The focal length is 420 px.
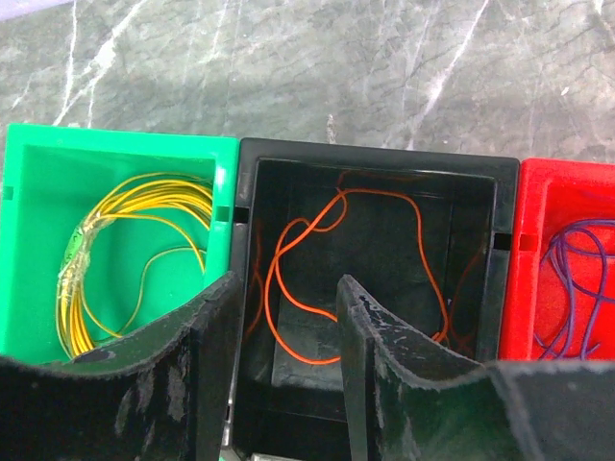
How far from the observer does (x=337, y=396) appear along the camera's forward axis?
0.255m

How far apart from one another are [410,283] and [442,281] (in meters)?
0.018

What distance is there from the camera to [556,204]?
196mm

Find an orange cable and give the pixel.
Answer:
(279, 252)

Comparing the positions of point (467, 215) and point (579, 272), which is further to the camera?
point (579, 272)

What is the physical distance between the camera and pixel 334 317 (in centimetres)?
24.8

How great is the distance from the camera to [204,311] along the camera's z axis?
103mm

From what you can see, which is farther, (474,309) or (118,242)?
(118,242)

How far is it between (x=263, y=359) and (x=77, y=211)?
13.6 centimetres

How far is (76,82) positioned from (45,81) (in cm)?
2.5

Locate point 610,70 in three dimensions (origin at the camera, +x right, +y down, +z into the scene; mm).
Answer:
(174, -92, 237)

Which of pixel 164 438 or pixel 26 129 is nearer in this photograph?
pixel 164 438

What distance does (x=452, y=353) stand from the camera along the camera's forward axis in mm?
80

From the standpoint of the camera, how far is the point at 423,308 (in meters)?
0.248

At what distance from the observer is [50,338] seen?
22.8cm

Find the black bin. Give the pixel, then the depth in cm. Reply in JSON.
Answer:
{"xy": [381, 163], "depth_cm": 17.7}

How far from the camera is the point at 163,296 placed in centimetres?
27.2

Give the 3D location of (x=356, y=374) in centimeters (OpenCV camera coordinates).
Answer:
(1.0, 2.9, 8.3)

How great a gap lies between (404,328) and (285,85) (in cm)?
21.0
